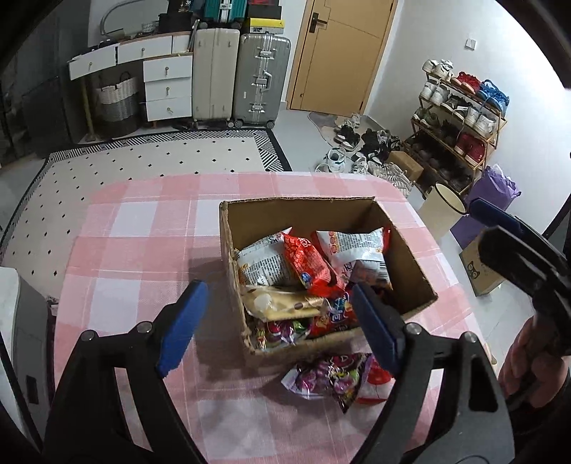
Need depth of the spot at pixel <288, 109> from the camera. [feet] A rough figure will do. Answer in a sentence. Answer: Its depth is about 9 feet.
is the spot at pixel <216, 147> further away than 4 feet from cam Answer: yes
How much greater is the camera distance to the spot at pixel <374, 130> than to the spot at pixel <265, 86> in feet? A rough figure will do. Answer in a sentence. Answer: The gap is 3 feet.
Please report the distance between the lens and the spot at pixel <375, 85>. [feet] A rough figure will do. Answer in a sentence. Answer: Its depth is about 8 feet.
